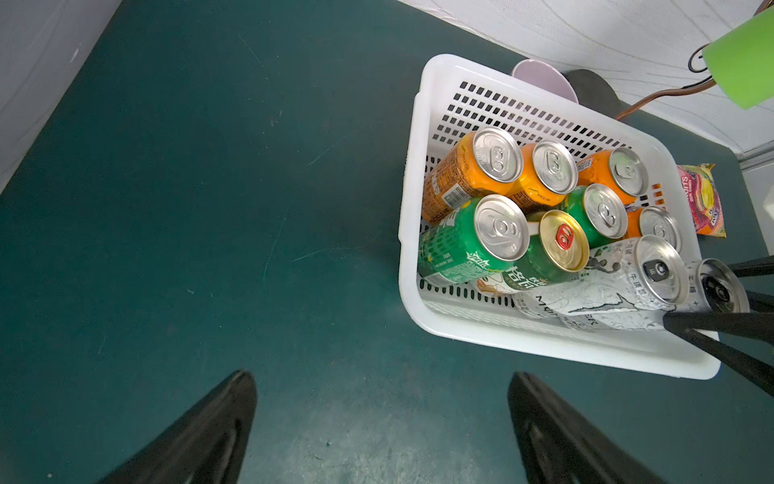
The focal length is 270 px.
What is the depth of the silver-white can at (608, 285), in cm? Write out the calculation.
Real size: about 5.5 cm
Endpoints: (607, 245), (610, 312)
Size in the image = sqrt((610 - 607)^2 + (312 - 245)^2) = 67 px
Depth = focal length * real size / size in the image = 270 * 5.5 / 67 = 22.2 cm
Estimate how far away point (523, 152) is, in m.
0.268
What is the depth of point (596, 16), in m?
0.434
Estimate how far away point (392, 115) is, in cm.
37.2
